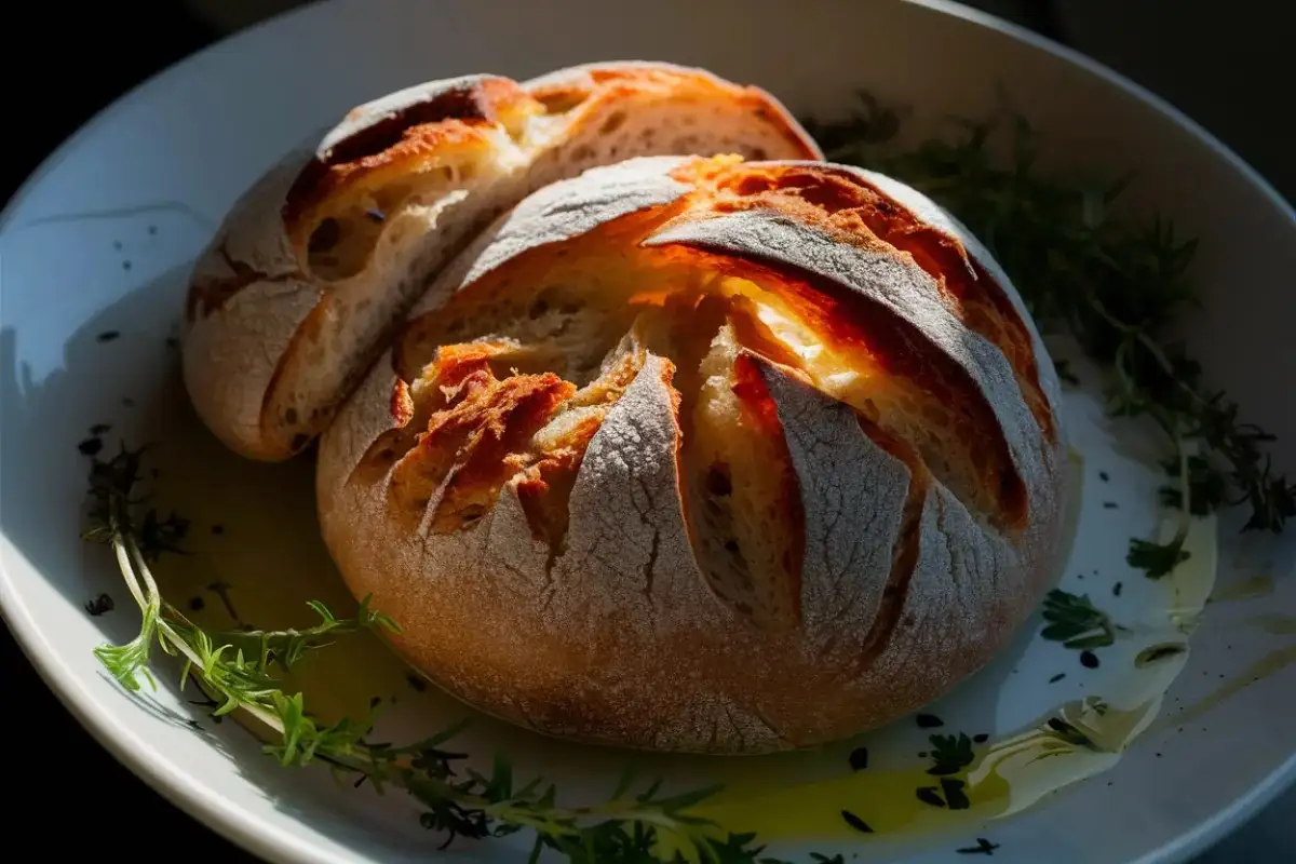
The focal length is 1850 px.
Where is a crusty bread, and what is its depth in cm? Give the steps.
Position in the image: (706, 457)
Opposite edges: (323, 504), (1058, 416)
Apparent span = √((1058 - 323)² + (504 - 416)²) = 740 px
True span ≈ 14.5 cm
Depth = focal length × true span / apparent span = 1850 × 14.5 / 740 = 36.2 cm
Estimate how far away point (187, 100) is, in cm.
46.8
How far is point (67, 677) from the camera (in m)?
0.347
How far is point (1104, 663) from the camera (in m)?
0.395
